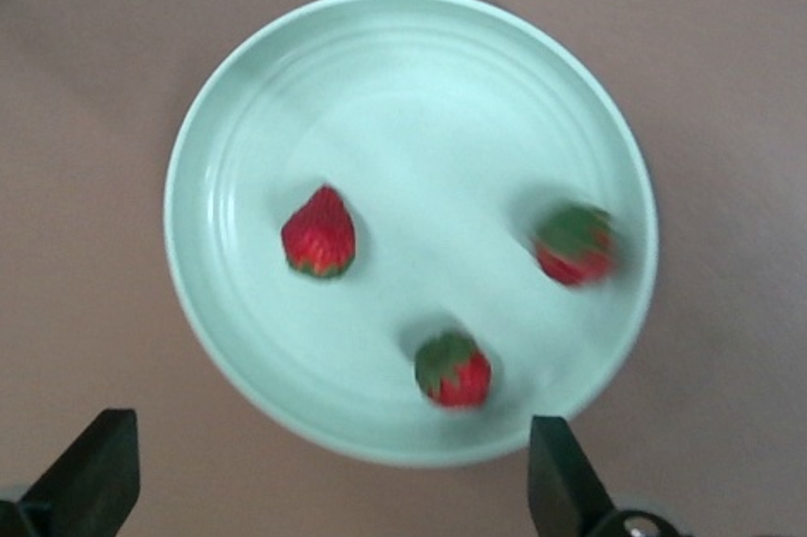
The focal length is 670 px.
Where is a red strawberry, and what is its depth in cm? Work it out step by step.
Position in the image: (320, 232)
Edge pixels: (293, 267), (348, 213)
Span in pixels = sqrt((348 - 293)**2 + (267 - 213)**2) = 77 px
True span ~ 3.2 cm
Depth = focal length * true span / span in pixels = 670 * 3.2 / 77 = 27.8 cm
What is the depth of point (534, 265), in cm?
27.9
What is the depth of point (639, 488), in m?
0.30
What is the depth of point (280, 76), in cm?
27.1
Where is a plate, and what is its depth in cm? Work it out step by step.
Position in the image: (433, 107)
Edge pixels: (165, 227), (656, 227)
Span in pixels = 656 - 165 = 491 px
True span ~ 19.9 cm
Depth = focal length * true span / span in pixels = 670 * 19.9 / 491 = 27.2 cm
